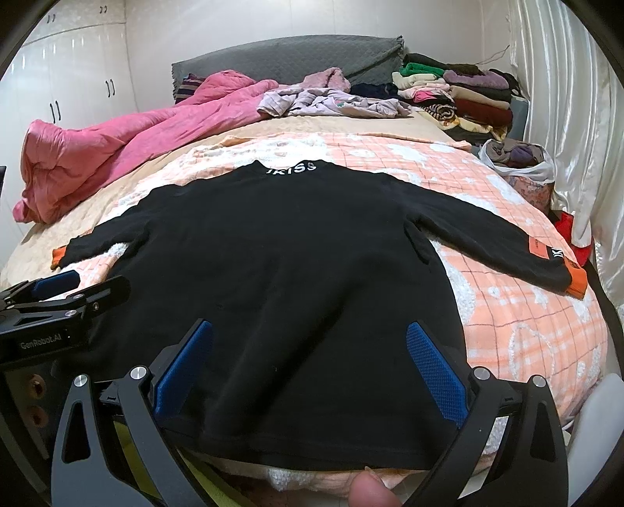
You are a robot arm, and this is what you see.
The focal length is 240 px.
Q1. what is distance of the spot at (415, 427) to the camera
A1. 13.2 centimeters

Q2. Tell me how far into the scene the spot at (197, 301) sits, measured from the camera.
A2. 22.3 centimeters

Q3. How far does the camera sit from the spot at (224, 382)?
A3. 16.7 centimeters

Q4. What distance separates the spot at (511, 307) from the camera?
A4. 19.2 centimeters

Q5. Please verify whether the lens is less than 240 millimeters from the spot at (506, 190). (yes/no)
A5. no

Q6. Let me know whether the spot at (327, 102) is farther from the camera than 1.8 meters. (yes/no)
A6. no

